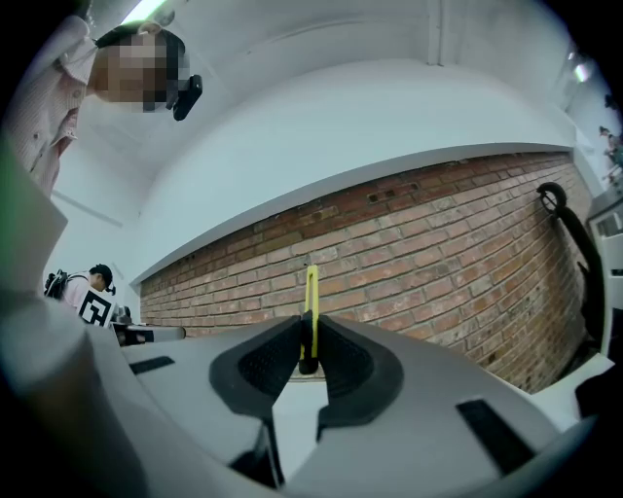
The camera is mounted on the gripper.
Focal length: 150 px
The spot at pixel x=292, y=295 further away than the spot at pixel x=183, y=179? True or false?
Answer:
False
Quick one: depth of the spot at pixel x=351, y=127?
Answer:
52.8 centimetres
how far away is the spot at pixel x=406, y=270 from the camera in this shot
Answer:
44.8 centimetres
